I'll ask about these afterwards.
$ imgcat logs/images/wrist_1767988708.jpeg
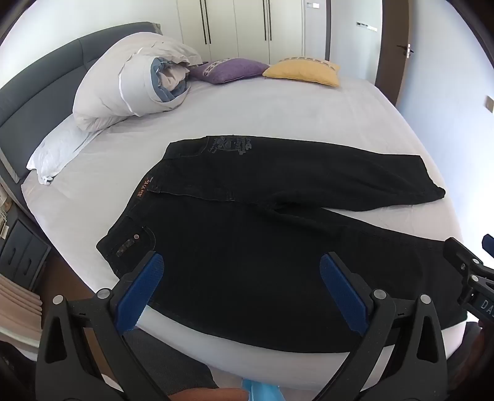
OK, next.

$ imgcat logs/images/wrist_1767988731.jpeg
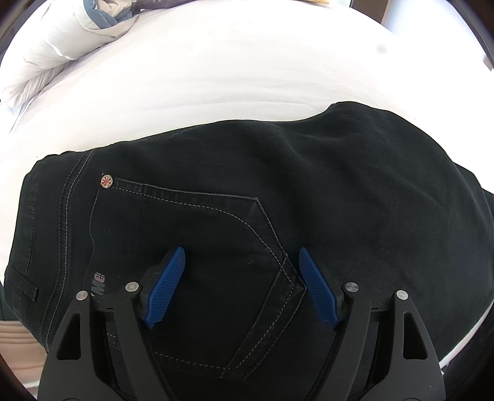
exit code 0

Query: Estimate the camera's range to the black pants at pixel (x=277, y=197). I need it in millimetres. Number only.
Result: 146
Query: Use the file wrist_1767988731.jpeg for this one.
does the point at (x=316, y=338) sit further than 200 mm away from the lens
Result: no
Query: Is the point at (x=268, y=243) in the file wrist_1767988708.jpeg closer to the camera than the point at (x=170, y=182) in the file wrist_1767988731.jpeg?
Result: no
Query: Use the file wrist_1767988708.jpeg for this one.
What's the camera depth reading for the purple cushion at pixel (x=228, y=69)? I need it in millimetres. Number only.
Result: 912
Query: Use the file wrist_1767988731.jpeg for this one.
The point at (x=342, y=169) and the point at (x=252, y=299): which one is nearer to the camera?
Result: point at (x=252, y=299)
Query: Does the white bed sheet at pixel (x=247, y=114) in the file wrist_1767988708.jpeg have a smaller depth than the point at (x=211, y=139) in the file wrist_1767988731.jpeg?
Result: no
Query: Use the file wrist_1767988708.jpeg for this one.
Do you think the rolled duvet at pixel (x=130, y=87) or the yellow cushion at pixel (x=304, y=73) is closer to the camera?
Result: rolled duvet
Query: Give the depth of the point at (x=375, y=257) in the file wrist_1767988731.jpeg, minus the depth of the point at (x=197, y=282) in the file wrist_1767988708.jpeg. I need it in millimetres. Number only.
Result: -135
